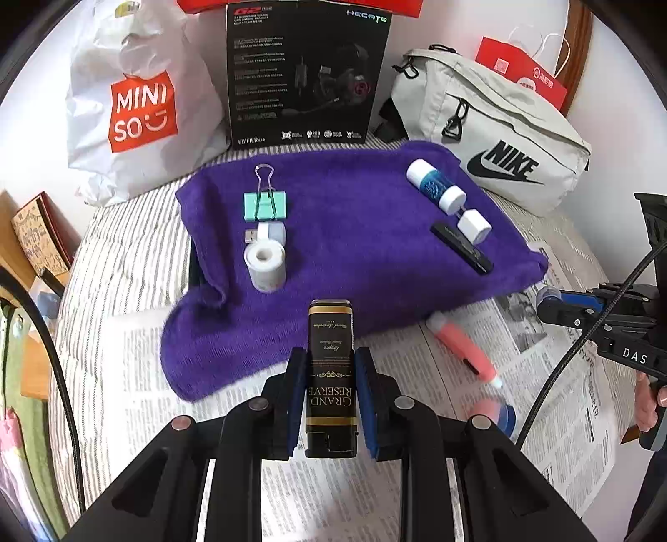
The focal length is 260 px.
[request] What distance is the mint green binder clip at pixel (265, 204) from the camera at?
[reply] Approx. 235 mm.
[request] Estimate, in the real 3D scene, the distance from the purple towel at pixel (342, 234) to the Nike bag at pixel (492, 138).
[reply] Approx. 279 mm.
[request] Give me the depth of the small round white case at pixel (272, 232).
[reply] Approx. 206 mm.
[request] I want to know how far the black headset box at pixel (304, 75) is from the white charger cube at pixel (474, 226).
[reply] Approx. 285 mm.
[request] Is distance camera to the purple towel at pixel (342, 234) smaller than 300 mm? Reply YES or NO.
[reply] YES.
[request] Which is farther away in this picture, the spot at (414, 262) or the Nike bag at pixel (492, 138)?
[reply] The Nike bag at pixel (492, 138).
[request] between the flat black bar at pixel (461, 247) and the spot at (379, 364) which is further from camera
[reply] The flat black bar at pixel (461, 247).
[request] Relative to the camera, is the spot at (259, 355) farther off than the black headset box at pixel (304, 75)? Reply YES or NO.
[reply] NO.
